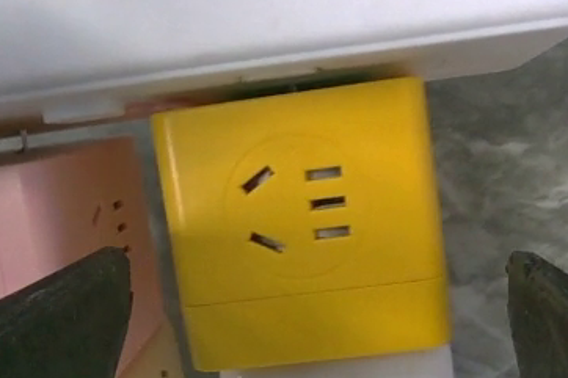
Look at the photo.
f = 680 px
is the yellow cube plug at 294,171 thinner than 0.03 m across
No.
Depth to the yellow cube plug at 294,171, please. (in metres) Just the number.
0.14
